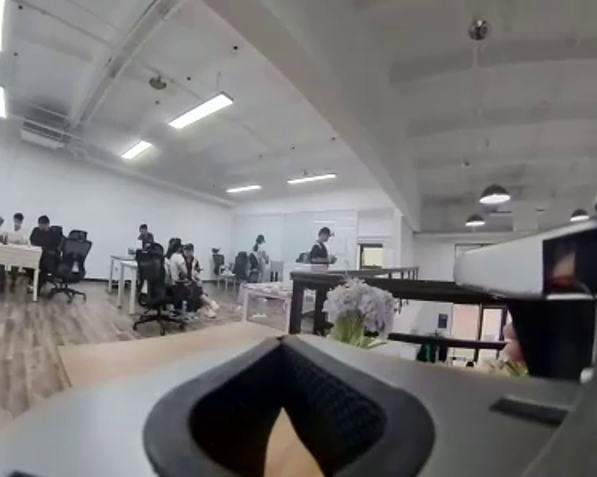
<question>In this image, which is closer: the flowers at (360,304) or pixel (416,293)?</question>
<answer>the flowers at (360,304)</answer>
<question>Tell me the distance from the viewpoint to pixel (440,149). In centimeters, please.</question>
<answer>roughly 444.6 cm</answer>
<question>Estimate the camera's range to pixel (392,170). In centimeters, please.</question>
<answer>roughly 283.6 cm</answer>
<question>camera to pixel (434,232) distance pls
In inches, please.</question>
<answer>roughly 262.0 in</answer>
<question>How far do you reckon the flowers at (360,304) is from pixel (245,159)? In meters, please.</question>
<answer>roughly 5.562 m</answer>
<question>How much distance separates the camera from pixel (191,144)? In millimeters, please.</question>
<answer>roughly 4697 mm</answer>
